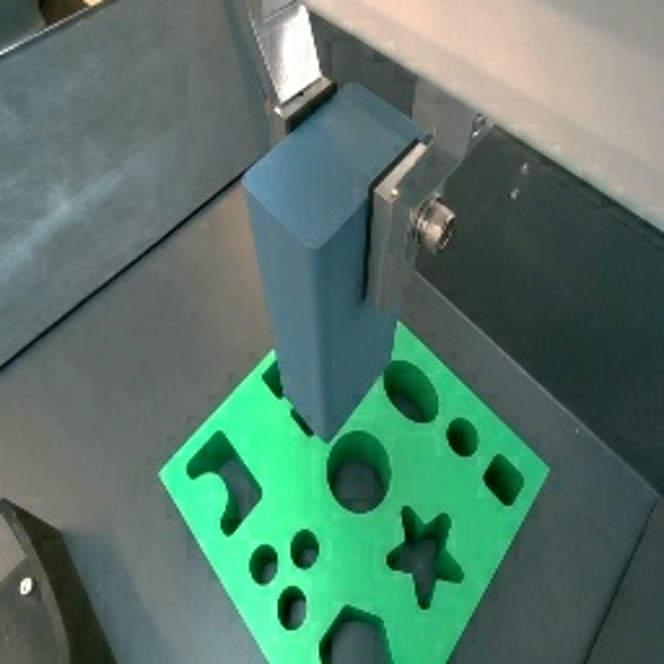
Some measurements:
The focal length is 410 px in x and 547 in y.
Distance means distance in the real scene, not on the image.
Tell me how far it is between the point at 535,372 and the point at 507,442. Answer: Around 10.5 centimeters, point to point.
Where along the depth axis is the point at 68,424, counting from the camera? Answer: That's 41.0 centimeters.
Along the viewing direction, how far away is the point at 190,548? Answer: 35.7 centimeters from the camera.
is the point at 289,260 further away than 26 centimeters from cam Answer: no
